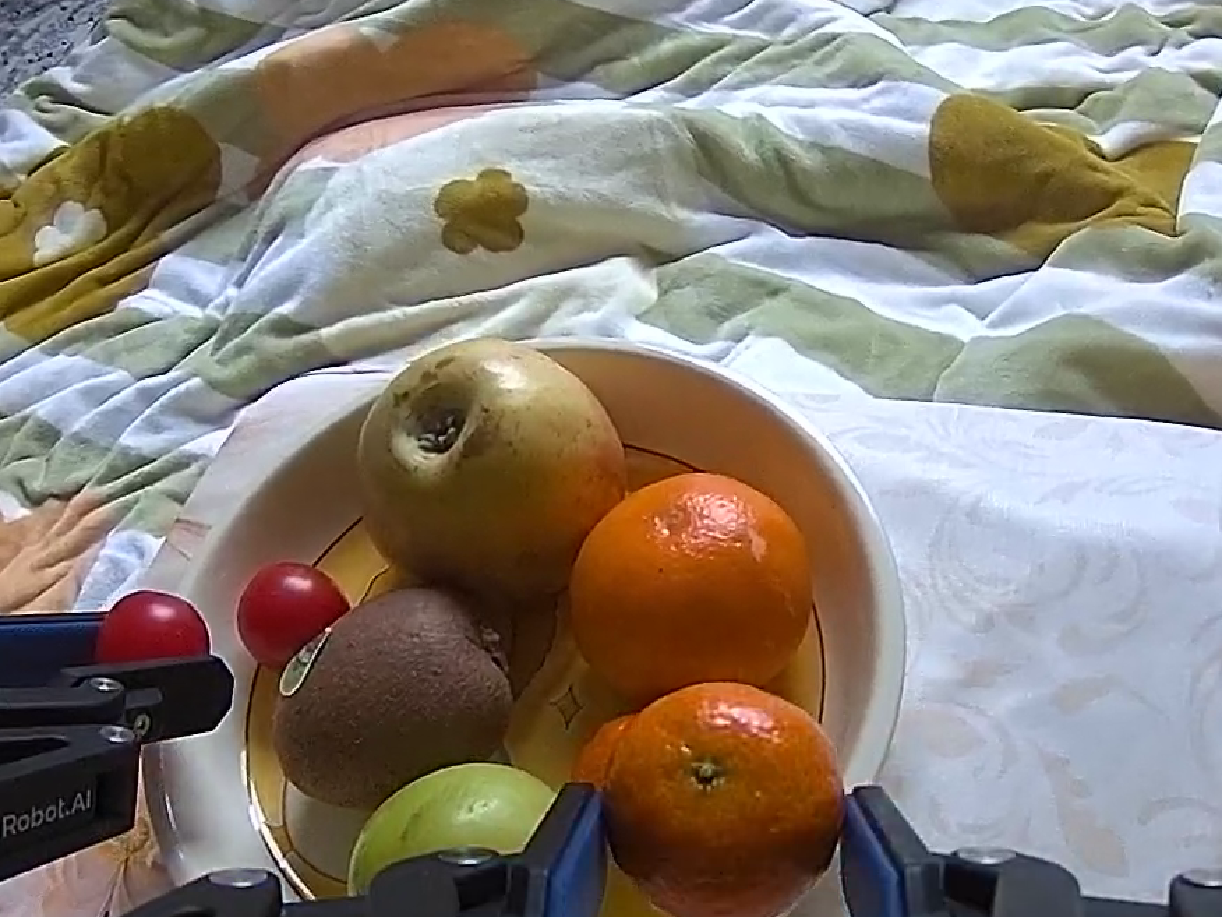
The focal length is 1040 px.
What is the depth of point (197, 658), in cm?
20.9
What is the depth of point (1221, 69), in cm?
66.1
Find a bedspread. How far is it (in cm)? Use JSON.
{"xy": [846, 105], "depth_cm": 63.9}
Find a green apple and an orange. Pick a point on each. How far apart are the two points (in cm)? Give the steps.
Green apple: at (466, 804), depth ≈ 20.1 cm
Orange: at (691, 584), depth ≈ 22.8 cm
Offset across the image ≈ 6.2 cm
Depth offset = 22.8 - 20.1 = 2.7 cm
Total distance = √(offset across the image² + depth offset²) = √(6.2² + 2.7²) = 6.8 cm
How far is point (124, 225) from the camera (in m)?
0.762
